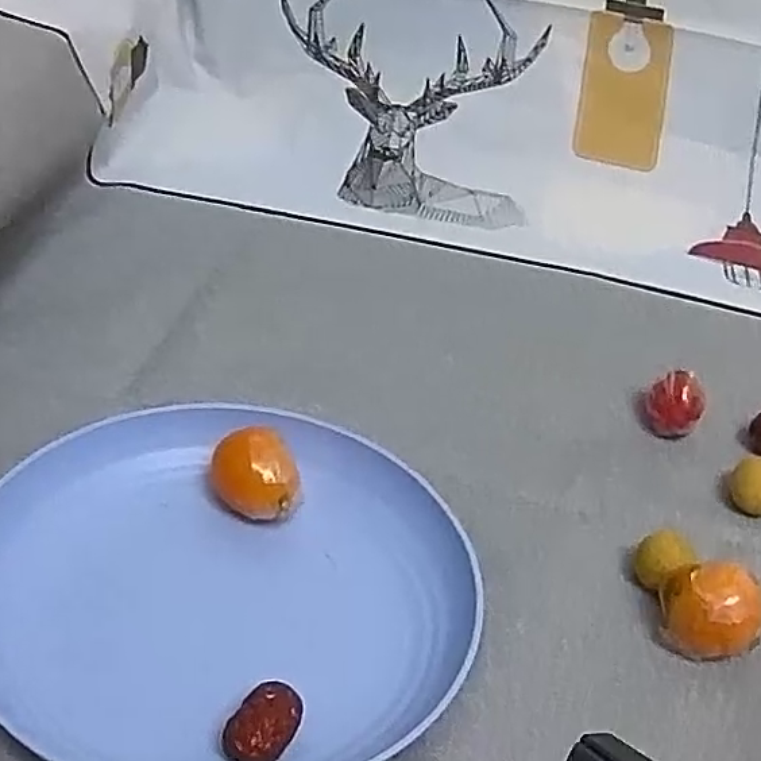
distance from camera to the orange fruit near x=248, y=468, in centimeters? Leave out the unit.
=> 41.4
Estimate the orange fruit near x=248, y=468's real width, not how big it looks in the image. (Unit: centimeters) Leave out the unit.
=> 3.6
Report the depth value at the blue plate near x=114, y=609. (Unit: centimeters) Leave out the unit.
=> 38.8
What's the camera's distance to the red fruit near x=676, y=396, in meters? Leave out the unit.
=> 0.464
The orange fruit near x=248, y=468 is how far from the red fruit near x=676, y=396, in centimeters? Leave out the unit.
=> 22.0
